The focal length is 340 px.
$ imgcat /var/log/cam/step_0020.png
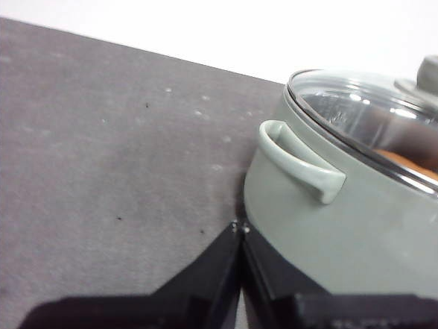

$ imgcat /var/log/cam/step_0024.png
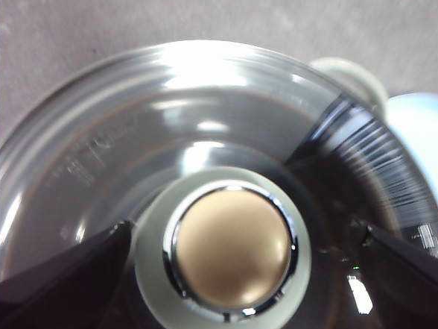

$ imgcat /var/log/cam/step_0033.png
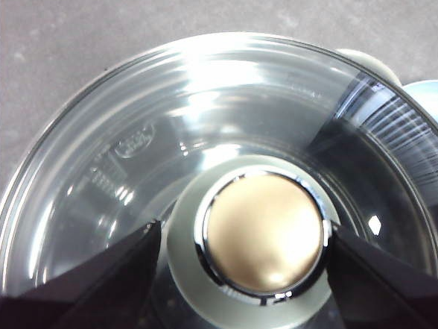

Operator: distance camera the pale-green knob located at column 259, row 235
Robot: 10.6 cm
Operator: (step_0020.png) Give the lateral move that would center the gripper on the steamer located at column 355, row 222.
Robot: right by 7.4 cm
